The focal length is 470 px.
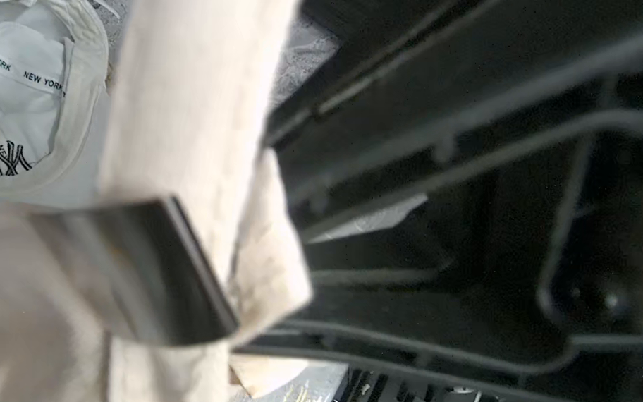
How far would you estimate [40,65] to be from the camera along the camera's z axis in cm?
36.7

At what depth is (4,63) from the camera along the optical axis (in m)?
0.357

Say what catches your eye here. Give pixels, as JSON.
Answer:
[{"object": "flat shiny metal buckle", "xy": [142, 269]}]

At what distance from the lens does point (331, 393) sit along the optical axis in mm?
392

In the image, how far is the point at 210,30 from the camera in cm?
5.6
